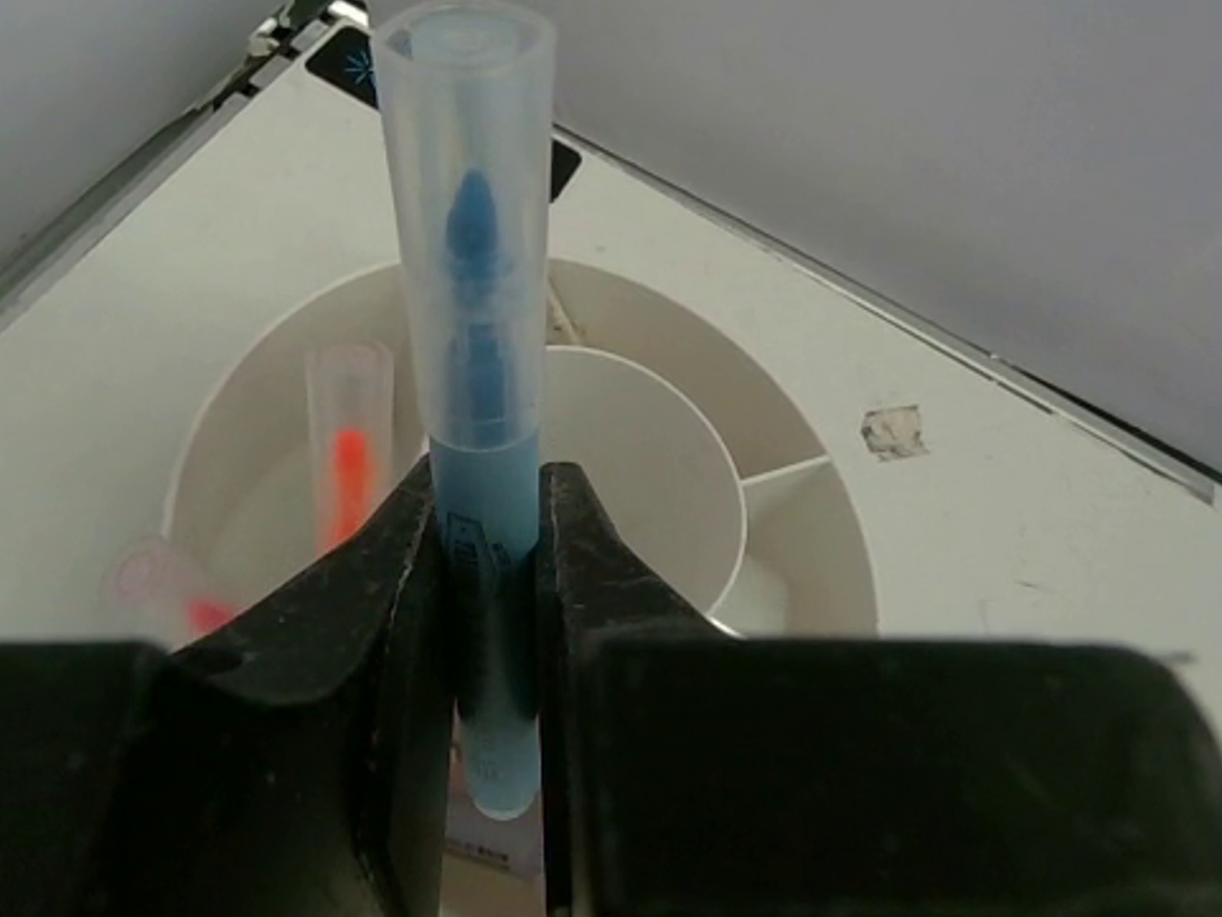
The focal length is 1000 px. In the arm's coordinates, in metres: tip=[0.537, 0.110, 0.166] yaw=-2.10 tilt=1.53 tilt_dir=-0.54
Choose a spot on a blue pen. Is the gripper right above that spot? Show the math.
Blue pen: at (466, 67)
Going straight down, the gripper lands at: (354, 748)
Error right in the image ≈ -0.026 m, after correcting for the viewing angle (in raw pixels, the point is right of the landing spot)
Error up in the image ≈ -0.021 m, after correcting for the viewing angle (in raw pixels, the point is above the landing spot)
Image right, in the arm's axes = (cos(yaw), sin(yaw)) = (cos(-2.10), sin(-2.10)) = (-0.505, -0.863)
Image up, in the arm's axes = (-sin(yaw), cos(yaw)) = (0.863, -0.505)
Move = error right × image right + error up × image up = -0.026 × (-0.505, -0.863) + (-0.021) × (0.863, -0.505) = (-0.005, 0.033) m
Goal = tip + move = (0.537, 0.110) + (-0.005, 0.033) = (0.532, 0.143) m
Distance to move = √((-0.005)² + 0.033²) = 0.033 m
Lined up (within 0.02 m)? 0.033 ≥ 0.02, so no
